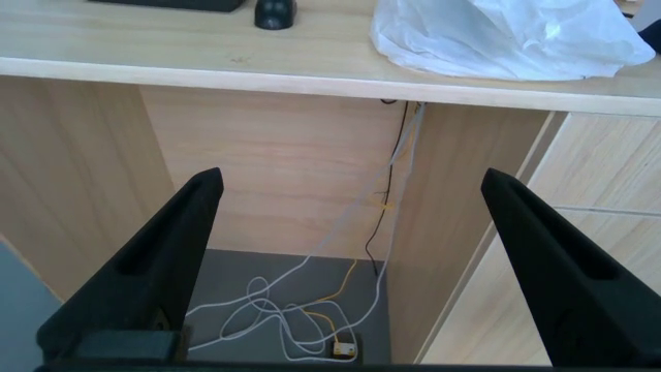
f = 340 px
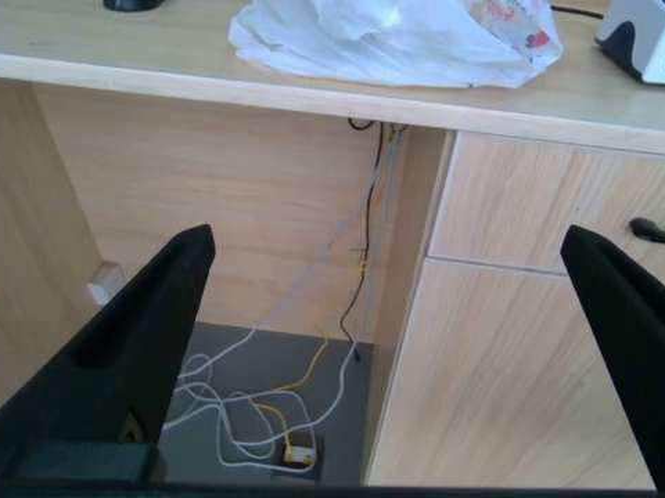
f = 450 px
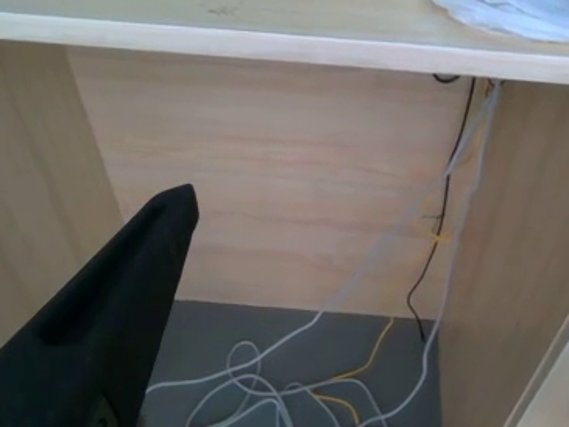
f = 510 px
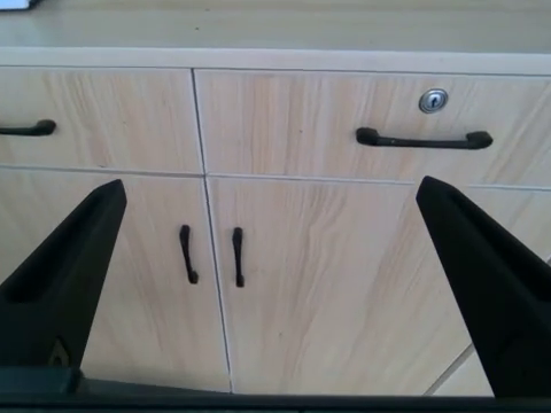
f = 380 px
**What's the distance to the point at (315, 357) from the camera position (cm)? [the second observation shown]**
About 122.8 cm

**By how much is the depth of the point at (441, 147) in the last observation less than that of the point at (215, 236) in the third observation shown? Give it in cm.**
81.9 cm

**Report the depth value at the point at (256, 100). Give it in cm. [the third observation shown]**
About 91.8 cm

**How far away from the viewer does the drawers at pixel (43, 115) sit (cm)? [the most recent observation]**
About 34.4 cm

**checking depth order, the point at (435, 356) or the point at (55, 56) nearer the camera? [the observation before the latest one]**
The point at (55, 56)

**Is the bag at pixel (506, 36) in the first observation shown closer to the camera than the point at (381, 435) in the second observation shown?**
Yes

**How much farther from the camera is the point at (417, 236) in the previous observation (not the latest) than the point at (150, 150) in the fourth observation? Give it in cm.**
68.7 cm

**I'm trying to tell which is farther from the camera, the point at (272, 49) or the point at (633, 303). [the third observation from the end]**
The point at (272, 49)

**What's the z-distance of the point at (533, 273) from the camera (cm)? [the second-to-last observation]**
About 59.1 cm

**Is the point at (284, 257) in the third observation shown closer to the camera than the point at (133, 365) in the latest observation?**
No

